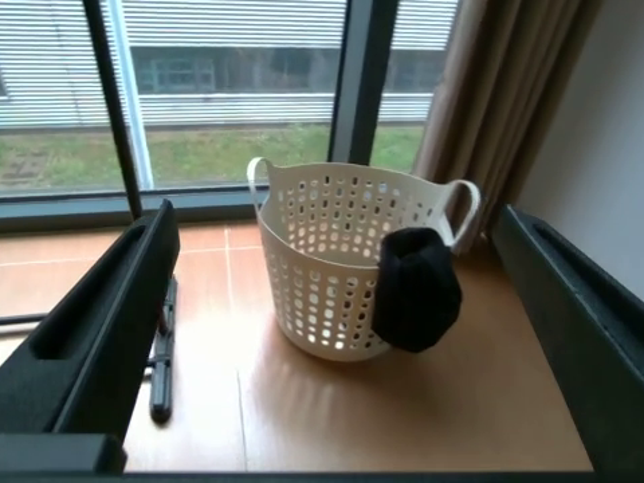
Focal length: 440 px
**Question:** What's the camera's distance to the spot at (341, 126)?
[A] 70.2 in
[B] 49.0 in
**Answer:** [B]

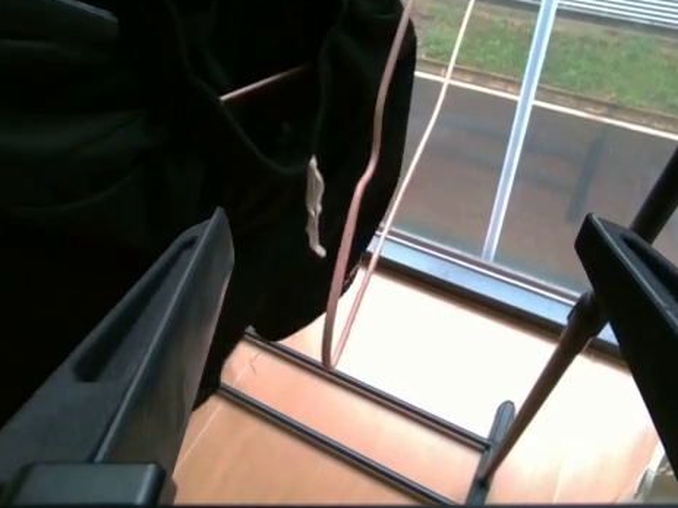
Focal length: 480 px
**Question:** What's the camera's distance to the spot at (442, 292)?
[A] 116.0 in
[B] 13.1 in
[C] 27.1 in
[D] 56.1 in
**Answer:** [D]

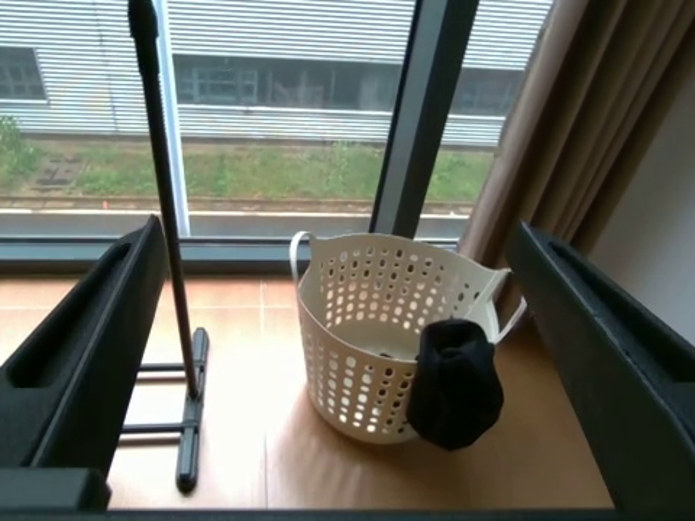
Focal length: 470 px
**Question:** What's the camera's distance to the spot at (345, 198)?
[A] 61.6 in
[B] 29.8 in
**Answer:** [A]

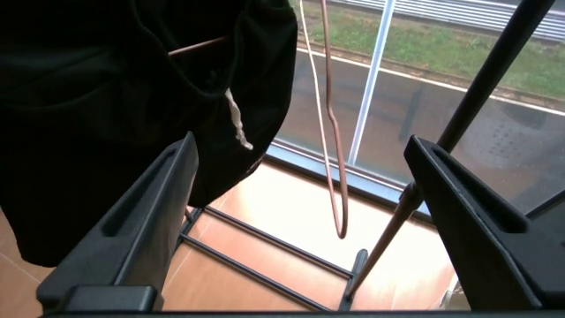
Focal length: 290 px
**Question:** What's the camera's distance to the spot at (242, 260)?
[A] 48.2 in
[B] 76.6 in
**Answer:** [A]

